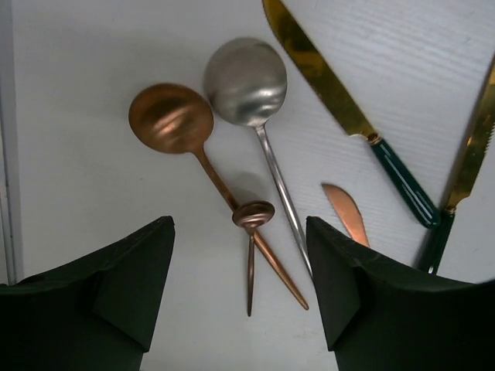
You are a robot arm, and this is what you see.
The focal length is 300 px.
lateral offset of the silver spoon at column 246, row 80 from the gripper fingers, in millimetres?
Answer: right: 4
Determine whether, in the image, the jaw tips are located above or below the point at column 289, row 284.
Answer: above
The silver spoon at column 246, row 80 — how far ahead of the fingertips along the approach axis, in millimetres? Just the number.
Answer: 80
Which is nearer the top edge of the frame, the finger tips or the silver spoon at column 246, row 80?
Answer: the silver spoon at column 246, row 80
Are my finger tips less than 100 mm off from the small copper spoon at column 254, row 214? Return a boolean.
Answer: true
